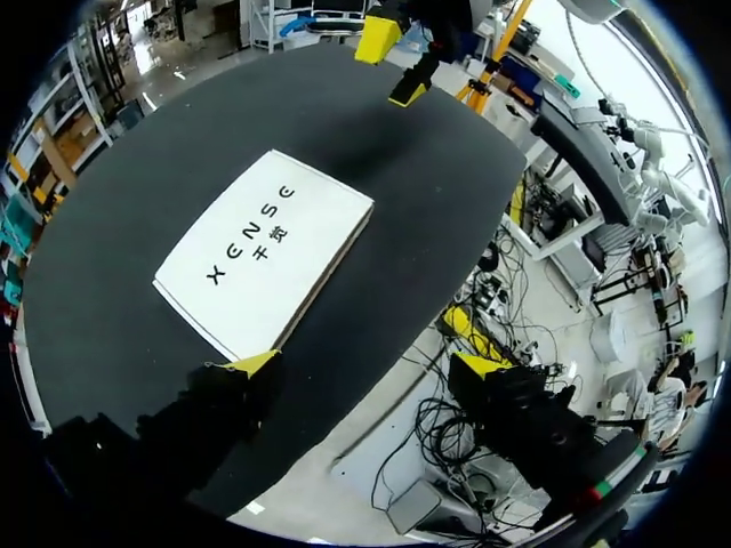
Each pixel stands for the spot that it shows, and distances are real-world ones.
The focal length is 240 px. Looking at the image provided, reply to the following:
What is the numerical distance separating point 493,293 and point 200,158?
128.6 centimetres

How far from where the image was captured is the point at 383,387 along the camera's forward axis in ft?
2.801

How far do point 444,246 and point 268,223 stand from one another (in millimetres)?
203

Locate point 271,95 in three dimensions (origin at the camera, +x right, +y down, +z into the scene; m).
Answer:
(-0.179, -0.323, 0.338)

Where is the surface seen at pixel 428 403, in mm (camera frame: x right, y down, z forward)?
(242, 532, 822)

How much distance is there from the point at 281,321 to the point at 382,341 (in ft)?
0.334

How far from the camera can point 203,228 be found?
0.640 feet

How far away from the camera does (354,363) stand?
0.718ft

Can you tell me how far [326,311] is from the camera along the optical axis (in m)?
0.231

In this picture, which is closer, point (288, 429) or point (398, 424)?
point (288, 429)

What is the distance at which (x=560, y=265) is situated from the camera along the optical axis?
125.4 cm

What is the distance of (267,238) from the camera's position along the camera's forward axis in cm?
20.4

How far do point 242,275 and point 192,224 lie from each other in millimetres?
124

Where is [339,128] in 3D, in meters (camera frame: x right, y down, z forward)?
(-0.042, -0.216, 0.326)

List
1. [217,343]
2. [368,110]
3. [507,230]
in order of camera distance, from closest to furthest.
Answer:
[217,343] < [368,110] < [507,230]

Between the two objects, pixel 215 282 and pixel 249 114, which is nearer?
pixel 215 282

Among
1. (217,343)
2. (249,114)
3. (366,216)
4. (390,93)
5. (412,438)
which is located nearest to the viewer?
(217,343)

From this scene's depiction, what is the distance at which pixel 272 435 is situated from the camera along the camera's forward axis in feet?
0.577

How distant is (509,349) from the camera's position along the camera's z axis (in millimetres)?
1060

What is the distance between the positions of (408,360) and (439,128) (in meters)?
0.824

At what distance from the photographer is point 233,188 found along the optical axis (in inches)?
8.51

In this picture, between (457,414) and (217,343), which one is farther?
(457,414)

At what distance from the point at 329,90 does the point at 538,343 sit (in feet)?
5.106
